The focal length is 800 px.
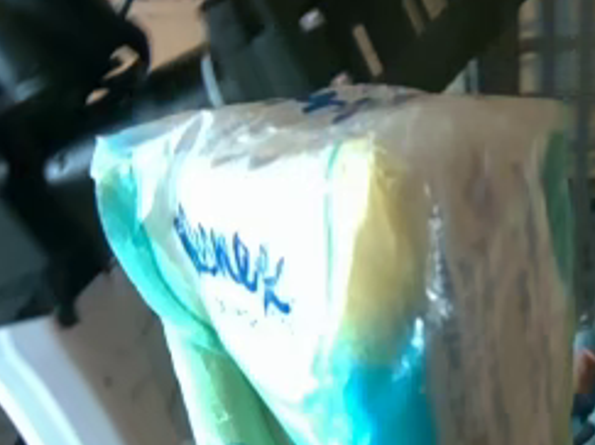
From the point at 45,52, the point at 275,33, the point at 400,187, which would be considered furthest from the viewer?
the point at 45,52

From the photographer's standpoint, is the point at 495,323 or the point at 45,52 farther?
the point at 45,52

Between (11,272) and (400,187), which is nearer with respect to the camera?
(400,187)

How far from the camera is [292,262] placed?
66mm

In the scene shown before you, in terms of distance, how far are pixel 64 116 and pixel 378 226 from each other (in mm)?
291

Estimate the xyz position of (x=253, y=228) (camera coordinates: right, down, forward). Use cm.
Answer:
(-0.3, 0.1, 6.9)

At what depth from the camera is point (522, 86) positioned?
1.651 feet

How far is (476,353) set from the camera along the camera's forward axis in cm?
6.4

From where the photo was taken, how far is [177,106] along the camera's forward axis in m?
0.302

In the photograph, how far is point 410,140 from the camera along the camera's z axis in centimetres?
6.3

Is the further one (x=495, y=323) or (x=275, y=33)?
(x=275, y=33)

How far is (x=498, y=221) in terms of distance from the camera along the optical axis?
0.065m

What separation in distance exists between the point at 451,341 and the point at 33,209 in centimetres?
29.9

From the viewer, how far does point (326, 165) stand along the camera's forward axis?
64 mm

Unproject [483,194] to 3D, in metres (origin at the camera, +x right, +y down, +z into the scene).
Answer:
(0.015, -0.002, 0.064)

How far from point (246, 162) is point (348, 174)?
1.3 centimetres

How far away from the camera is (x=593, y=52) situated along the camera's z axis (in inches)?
19.19

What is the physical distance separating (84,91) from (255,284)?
0.902 ft

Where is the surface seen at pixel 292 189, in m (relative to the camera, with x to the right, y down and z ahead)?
(0.000, -0.003, 0.066)

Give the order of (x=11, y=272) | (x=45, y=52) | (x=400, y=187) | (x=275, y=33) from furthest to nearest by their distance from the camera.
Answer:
(x=11, y=272)
(x=45, y=52)
(x=275, y=33)
(x=400, y=187)

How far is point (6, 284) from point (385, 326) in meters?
0.313

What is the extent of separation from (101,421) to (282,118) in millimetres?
336

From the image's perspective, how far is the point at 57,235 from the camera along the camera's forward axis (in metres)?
0.347
